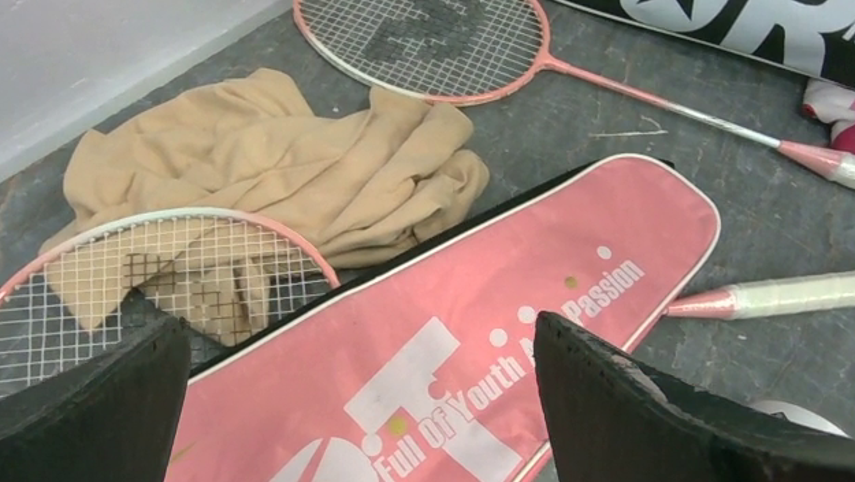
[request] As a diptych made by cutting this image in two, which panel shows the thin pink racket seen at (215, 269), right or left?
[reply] Left.
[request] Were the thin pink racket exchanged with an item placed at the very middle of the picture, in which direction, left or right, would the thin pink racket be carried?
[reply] Right.
